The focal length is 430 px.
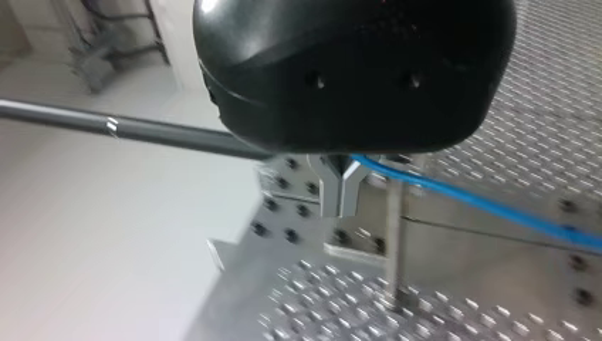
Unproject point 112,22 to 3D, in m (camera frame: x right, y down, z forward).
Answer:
(-0.918, -0.770, 2.060)

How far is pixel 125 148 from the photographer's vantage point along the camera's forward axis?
171.5 cm

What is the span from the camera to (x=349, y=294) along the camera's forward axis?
0.31 m

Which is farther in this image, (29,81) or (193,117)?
(29,81)

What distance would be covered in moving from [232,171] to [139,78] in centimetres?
91.6

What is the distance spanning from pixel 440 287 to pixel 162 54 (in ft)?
6.92

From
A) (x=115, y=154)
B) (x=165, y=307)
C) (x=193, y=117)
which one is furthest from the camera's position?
(x=193, y=117)

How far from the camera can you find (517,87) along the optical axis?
510 millimetres

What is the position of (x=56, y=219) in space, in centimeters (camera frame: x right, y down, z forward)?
(-83.6, 11.9, 145.0)

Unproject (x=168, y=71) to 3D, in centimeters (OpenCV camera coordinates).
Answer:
(-68.3, -55.6, 214.6)

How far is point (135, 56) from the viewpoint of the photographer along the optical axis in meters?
2.15

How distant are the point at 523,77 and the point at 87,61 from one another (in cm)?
192.0

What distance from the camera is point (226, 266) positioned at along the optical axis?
34.3 centimetres

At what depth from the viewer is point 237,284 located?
32.8cm

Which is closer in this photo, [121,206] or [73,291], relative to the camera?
[73,291]

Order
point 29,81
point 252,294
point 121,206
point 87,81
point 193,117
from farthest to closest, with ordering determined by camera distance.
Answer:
point 29,81, point 87,81, point 193,117, point 121,206, point 252,294

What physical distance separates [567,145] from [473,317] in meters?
0.23

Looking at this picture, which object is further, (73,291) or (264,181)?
(73,291)

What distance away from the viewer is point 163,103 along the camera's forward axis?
1.94 meters

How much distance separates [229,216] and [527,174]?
1.10 metres

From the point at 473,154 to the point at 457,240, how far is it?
0.388 ft

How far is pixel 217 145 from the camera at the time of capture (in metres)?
0.53

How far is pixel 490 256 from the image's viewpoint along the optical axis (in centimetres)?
33.0
